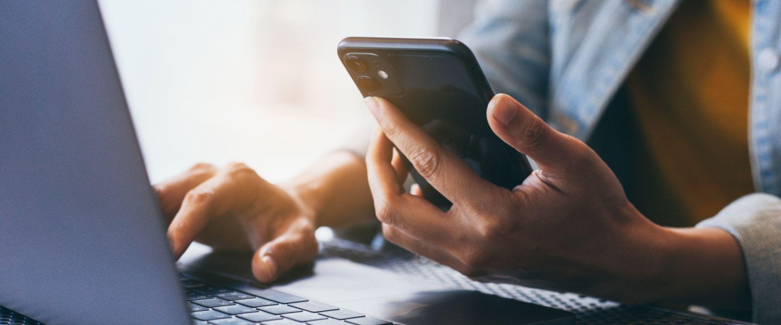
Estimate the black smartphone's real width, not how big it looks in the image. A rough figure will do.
about 8 centimetres

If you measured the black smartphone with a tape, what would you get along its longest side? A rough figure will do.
about 14 centimetres

